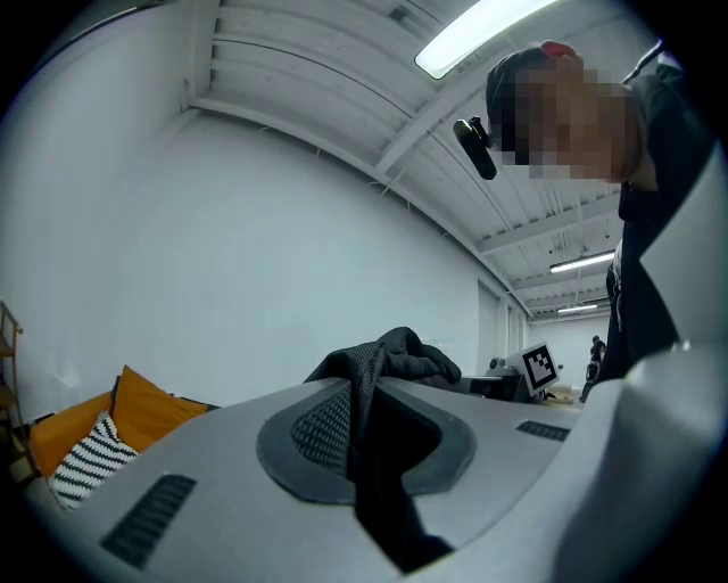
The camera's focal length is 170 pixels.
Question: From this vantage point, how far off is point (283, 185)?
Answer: roughly 107.5 centimetres

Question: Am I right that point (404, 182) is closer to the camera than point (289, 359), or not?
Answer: no

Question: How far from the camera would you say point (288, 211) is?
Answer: roughly 107.0 centimetres

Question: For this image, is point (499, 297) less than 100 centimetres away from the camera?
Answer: no

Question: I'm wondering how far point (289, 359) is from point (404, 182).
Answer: roughly 175.6 centimetres

